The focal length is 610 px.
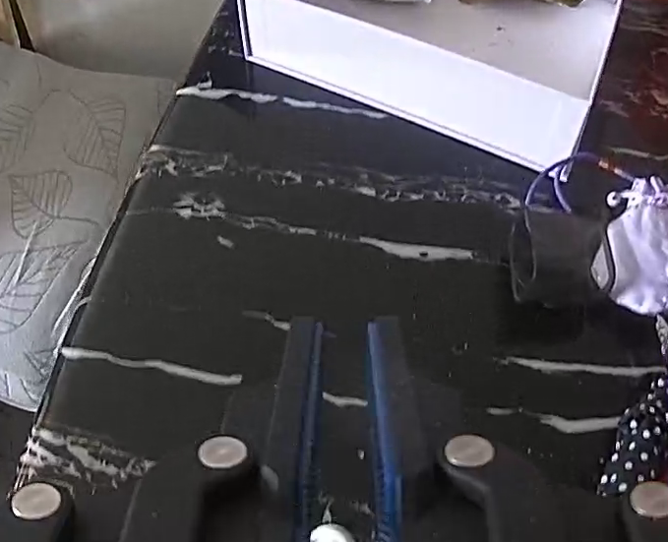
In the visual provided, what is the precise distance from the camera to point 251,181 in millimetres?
348

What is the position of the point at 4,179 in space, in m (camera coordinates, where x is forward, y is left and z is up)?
(0.720, 0.443, 0.107)

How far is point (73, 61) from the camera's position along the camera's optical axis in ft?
3.077

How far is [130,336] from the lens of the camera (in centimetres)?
29.4

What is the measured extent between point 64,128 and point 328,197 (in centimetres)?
59.5

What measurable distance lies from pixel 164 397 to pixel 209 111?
0.193 metres

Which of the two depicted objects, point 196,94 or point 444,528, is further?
point 196,94

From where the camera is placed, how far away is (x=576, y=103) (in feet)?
0.986

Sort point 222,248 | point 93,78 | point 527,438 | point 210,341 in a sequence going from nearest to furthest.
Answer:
point 527,438 → point 210,341 → point 222,248 → point 93,78

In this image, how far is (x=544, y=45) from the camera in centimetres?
41.3

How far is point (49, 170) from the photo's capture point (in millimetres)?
736

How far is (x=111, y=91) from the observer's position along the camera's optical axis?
81.6 cm

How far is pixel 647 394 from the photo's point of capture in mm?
262

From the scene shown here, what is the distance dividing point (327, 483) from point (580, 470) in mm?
117

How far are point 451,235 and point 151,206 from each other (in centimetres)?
17.0

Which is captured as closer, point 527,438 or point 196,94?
point 527,438

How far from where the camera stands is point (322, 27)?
1.148 feet

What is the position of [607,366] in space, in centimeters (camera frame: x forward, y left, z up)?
(28.4, -13.8, -5.3)

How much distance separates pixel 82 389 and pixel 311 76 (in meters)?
0.247

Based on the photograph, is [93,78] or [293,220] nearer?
[293,220]

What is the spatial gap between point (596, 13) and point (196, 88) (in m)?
0.333

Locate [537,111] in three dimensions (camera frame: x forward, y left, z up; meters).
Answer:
(0.318, -0.115, 0.087)

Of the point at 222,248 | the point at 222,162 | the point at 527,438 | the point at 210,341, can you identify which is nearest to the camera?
the point at 527,438
